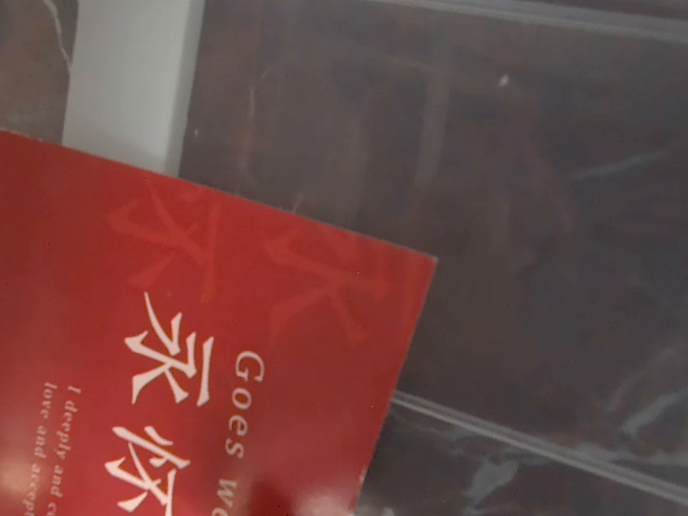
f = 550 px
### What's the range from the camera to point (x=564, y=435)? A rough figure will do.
Approx. 11 cm

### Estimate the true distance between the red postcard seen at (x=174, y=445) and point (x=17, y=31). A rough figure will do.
Approx. 9 cm

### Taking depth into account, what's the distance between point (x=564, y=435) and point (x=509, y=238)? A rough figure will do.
Approx. 3 cm

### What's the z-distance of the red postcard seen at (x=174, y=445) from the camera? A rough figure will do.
Approx. 11 cm

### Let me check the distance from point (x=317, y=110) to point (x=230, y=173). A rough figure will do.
Approx. 2 cm

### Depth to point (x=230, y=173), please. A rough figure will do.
Approx. 11 cm

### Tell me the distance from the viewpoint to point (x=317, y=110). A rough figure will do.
Approx. 11 cm

